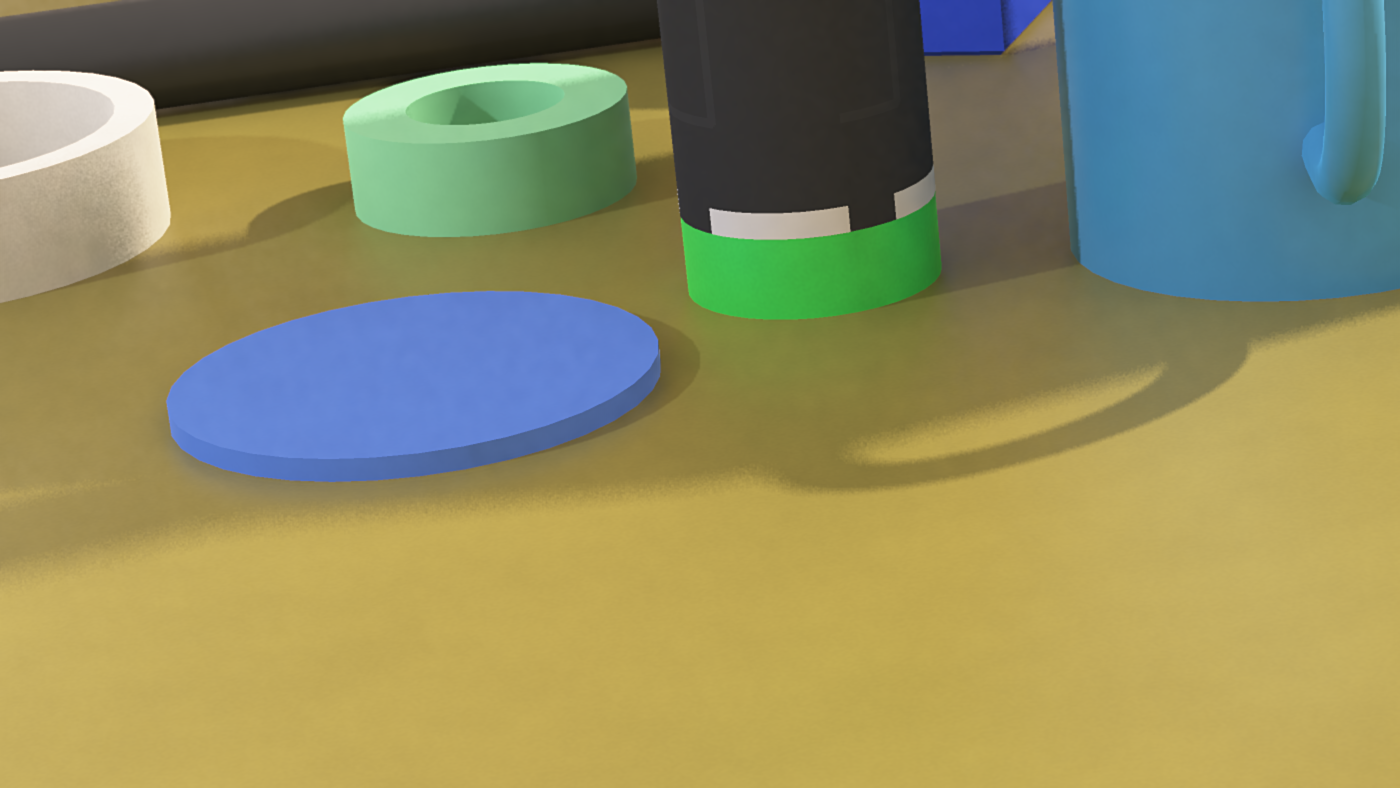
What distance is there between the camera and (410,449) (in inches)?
26.20

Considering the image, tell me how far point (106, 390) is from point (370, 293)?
2.41 inches

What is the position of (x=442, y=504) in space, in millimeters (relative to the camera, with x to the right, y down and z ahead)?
(-41, 18, 651)

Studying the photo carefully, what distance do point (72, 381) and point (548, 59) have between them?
21.4 cm

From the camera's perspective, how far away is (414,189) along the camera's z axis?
791 mm

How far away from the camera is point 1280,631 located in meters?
0.569

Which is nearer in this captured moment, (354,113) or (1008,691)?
(1008,691)

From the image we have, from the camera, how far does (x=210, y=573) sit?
24.91 inches

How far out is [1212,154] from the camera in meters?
0.699

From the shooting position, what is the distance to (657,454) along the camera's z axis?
2.176ft

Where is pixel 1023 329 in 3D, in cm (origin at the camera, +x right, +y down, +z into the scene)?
(5.6, -1.1, 70.4)

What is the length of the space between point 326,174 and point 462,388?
0.531 ft

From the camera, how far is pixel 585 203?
2.610 feet

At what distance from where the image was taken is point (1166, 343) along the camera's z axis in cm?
69.0

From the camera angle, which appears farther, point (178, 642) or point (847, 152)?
point (847, 152)

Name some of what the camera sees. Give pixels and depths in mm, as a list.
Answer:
- coaster [414, 386]: 696 mm

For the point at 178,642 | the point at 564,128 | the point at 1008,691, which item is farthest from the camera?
the point at 564,128

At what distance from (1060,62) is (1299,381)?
9.1 cm
